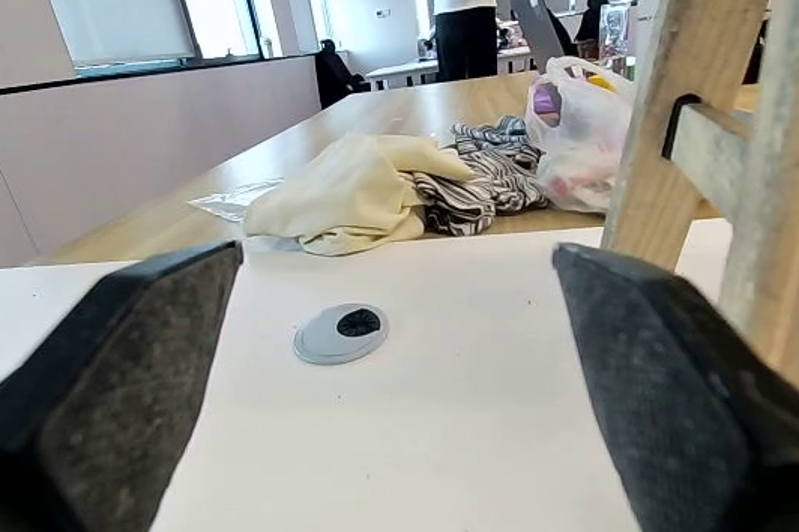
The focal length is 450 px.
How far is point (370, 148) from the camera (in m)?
0.417
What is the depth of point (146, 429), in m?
0.065
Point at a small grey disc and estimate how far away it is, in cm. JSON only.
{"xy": [344, 332], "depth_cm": 28.1}
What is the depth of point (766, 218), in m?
0.071
